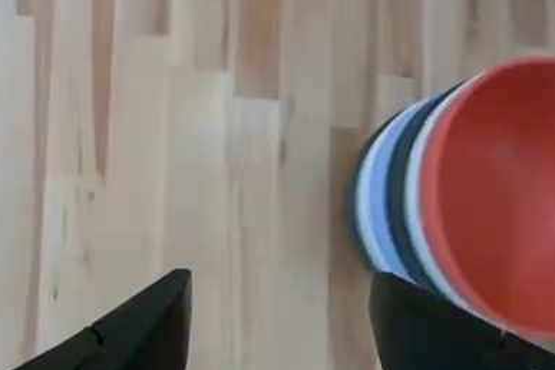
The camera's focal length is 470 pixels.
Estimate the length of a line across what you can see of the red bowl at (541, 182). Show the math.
Physical size ≈ 15.2 cm
Edges: (541, 58), (541, 334)
Size in pixels = 334 - 58 = 276 px
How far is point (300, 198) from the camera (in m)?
0.39
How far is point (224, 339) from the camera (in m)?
0.37
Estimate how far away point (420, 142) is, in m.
0.25
